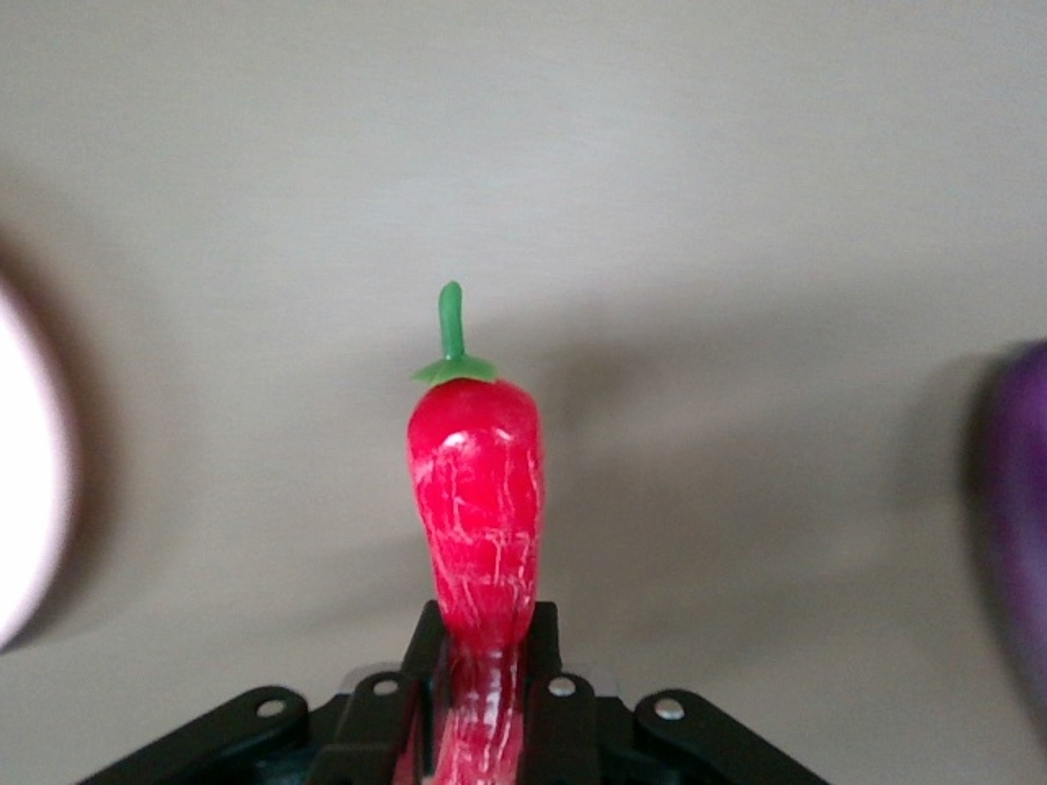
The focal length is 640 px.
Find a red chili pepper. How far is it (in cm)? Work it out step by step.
Pixel: (475, 432)
Edges: (427, 535), (538, 527)
Size in the image = sqrt((538 - 427)**2 + (535 - 527)**2) = 111 px
True size ~ 2.2 cm
Depth = focal length * true size / size in the image = 640 * 2.2 / 111 = 12.7 cm
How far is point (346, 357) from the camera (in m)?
0.22
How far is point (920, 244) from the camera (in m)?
0.20
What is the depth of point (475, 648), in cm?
13.0
